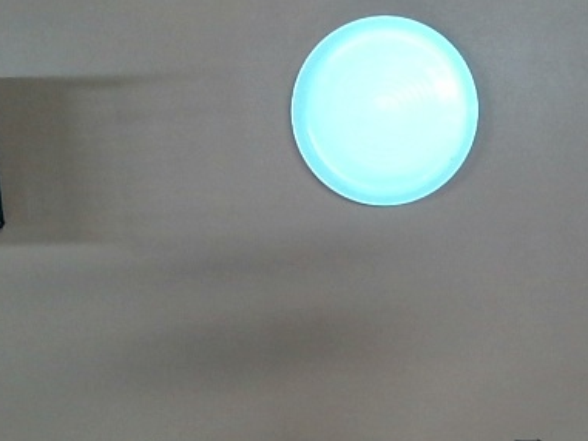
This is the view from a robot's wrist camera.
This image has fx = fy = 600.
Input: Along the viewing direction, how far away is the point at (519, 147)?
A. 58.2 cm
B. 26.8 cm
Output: A
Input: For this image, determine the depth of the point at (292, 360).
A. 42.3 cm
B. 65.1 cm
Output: B
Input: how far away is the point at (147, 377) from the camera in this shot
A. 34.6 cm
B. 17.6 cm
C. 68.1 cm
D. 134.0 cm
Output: C
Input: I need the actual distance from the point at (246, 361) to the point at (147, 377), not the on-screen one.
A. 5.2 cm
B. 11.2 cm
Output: B
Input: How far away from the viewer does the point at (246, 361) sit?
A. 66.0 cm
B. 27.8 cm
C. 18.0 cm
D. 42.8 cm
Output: A
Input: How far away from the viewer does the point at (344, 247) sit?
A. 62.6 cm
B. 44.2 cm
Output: A
